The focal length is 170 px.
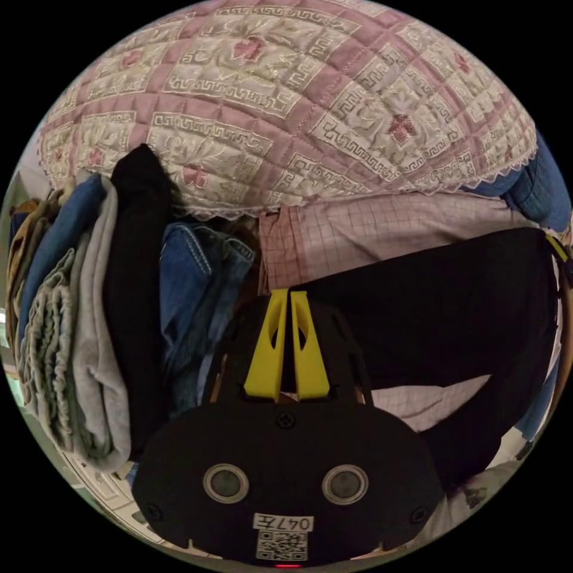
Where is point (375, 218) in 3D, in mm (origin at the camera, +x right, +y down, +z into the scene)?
(193, -165, 330)

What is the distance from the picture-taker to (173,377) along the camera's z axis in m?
0.243

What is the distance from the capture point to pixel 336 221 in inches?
13.11

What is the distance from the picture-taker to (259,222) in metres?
0.335

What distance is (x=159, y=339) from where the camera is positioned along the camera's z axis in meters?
0.210

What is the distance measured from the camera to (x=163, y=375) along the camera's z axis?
0.220 metres

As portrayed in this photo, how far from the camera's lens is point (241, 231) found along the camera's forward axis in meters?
0.328

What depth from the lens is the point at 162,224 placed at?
19.5 centimetres

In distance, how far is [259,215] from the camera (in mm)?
334

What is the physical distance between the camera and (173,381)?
9.51 inches
